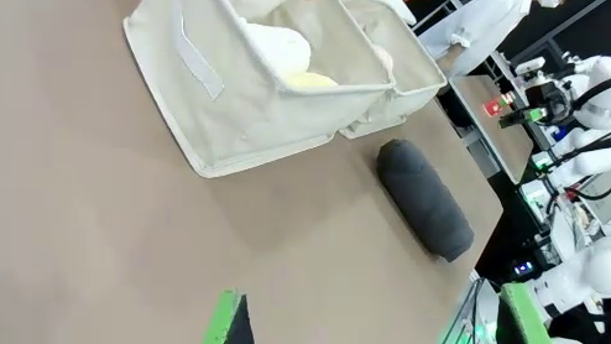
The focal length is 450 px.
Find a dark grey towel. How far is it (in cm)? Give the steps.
Pixel: (433, 214)
Edge pixels: (387, 143), (459, 255)
Size in the image = sqrt((459 - 387)^2 + (255 - 143)^2) = 133 px
True size ≈ 21.0 cm
Distance = focal length * true size / size in the image = 450 * 21.0 / 133 = 71.1 cm
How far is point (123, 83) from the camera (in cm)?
40.5
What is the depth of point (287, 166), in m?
0.549
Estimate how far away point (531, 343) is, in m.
0.109
